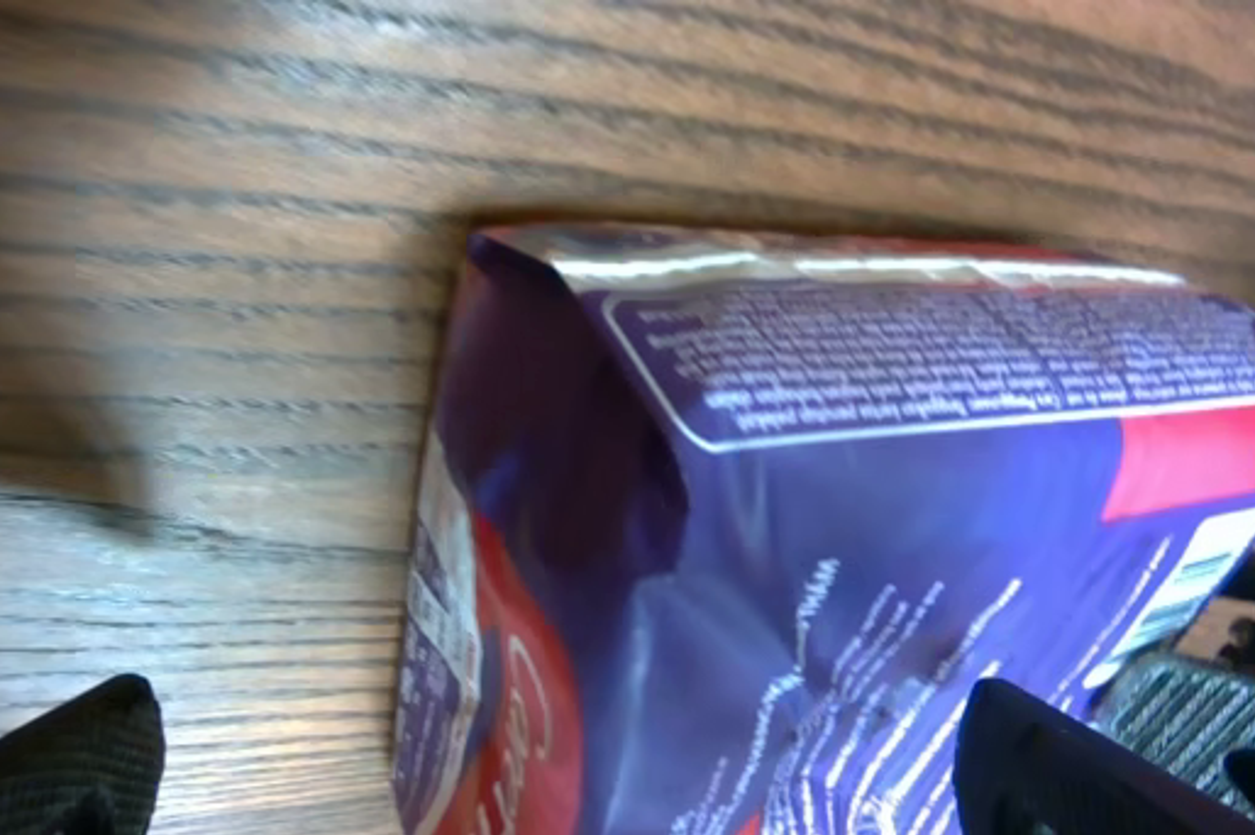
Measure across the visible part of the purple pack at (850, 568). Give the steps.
Physical span ~ 11.9 cm
Edge pixels: (416, 545), (1213, 588)
Apparent span = sqrt((1213 - 416)**2 + (588 - 545)**2) = 798 px
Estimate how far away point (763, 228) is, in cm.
12.2
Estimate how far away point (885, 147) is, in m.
0.123
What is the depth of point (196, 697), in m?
0.125
